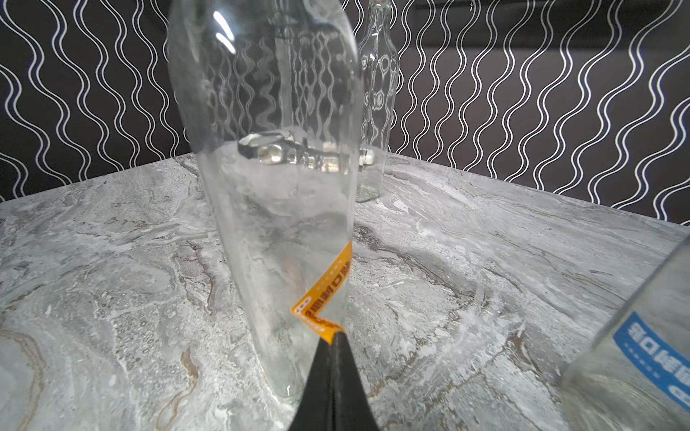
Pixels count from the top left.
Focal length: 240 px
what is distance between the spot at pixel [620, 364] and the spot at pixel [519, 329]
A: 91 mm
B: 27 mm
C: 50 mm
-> A
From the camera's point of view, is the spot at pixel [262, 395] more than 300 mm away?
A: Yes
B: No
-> B
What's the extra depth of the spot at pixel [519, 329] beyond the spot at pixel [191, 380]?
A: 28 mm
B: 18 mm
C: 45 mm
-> C
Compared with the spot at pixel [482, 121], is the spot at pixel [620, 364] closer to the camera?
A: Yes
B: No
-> A
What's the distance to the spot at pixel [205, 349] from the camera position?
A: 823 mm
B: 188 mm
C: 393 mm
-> B
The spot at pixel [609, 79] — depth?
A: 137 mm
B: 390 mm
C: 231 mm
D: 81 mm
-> B
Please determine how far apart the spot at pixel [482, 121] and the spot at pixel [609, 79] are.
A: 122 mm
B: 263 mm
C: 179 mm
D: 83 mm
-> C
